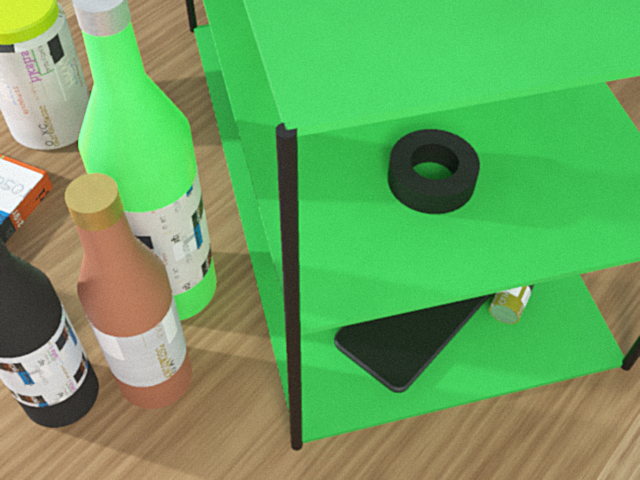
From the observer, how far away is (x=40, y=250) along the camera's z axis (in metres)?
0.706

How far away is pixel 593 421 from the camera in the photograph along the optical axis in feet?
2.016

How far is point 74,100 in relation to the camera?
74.8 cm

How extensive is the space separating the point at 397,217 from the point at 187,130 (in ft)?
0.512

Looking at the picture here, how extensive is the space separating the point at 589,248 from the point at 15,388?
0.405 meters

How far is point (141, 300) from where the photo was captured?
504mm

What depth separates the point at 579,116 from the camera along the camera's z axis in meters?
0.569

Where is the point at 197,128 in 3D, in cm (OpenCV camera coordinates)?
(-12.6, -11.4, 79.9)

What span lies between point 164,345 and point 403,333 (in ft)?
0.660

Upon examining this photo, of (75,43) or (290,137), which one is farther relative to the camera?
(75,43)

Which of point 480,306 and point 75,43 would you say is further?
point 75,43

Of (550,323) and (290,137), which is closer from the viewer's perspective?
(290,137)

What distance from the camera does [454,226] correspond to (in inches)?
19.99

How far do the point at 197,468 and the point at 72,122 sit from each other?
0.366 meters

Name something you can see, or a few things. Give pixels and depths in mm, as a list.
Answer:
- bottle (127, 298): 498 mm

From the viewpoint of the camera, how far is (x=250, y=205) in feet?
2.406

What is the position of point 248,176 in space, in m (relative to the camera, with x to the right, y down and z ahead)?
(-0.069, -0.062, 0.755)

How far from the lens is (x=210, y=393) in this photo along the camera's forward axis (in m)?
0.625
